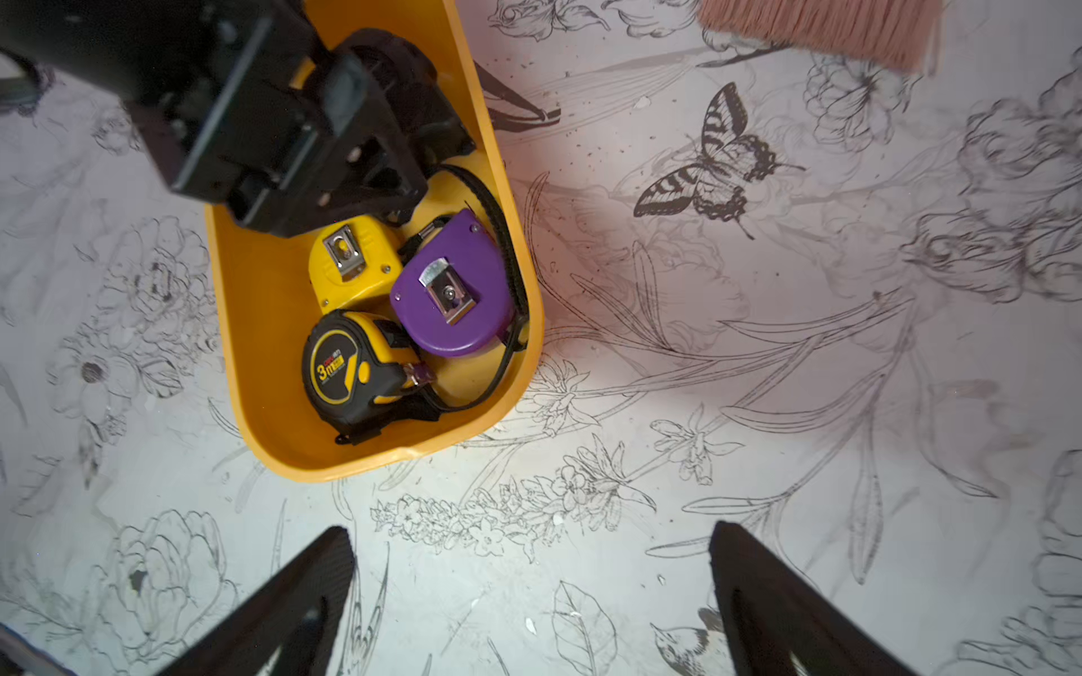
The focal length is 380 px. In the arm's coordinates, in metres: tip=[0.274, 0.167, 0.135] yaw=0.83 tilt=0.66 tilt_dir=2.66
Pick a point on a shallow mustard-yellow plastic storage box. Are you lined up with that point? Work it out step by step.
Shallow mustard-yellow plastic storage box: pixel (268, 311)
Going straight down, the gripper lands at: (575, 466)
Gap right in the picture ≈ -0.171 m
Gap up in the picture ≈ 0.080 m
Picture right, in the arm's axes = (cos(yaw), sin(yaw)) = (cos(0.83), sin(0.83)) = (0.675, 0.738)
Picture up, in the arm's axes = (-sin(yaw), cos(yaw)) = (-0.738, 0.675)
Move = gap right × picture right + gap up × picture up = -0.171 × (0.675, 0.738) + 0.080 × (-0.738, 0.675) = (-0.174, -0.072) m
New position = tip + move = (0.274, 0.167) + (-0.174, -0.072) = (0.100, 0.095) m
Length of the move = √((-0.174)² + (-0.072)²) = 0.188 m
Lined up (within 0.02 m)? 0.188 ≥ 0.02, so no
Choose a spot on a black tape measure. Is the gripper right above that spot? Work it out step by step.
Black tape measure: pixel (362, 364)
Going straight down, the gripper lands at: (575, 466)
Gap right in the picture ≈ -0.108 m
Gap up in the picture ≈ 0.050 m
Picture right, in the arm's axes = (cos(yaw), sin(yaw)) = (cos(0.83), sin(0.83)) = (0.675, 0.738)
Picture up, in the arm's axes = (-sin(yaw), cos(yaw)) = (-0.738, 0.675)
Move = gap right × picture right + gap up × picture up = -0.108 × (0.675, 0.738) + 0.050 × (-0.738, 0.675) = (-0.110, -0.046) m
New position = tip + move = (0.274, 0.167) + (-0.110, -0.046) = (0.164, 0.121) m
Length of the move = √((-0.110)² + (-0.046)²) = 0.119 m
Lined up (within 0.02 m)? 0.119 ≥ 0.02, so no
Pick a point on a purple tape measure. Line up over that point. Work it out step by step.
Purple tape measure: pixel (452, 306)
Going straight down, the gripper lands at: (575, 466)
Gap right in the picture ≈ -0.063 m
Gap up in the picture ≈ 0.081 m
Picture right, in the arm's axes = (cos(yaw), sin(yaw)) = (cos(0.83), sin(0.83)) = (0.675, 0.738)
Picture up, in the arm's axes = (-sin(yaw), cos(yaw)) = (-0.738, 0.675)
Move = gap right × picture right + gap up × picture up = -0.063 × (0.675, 0.738) + 0.081 × (-0.738, 0.675) = (-0.102, 0.008) m
New position = tip + move = (0.274, 0.167) + (-0.102, 0.008) = (0.172, 0.175) m
Length of the move = √((-0.102)² + 0.008²) = 0.102 m
Already lined up (within 0.02 m)? 0.102 ≥ 0.02, so no
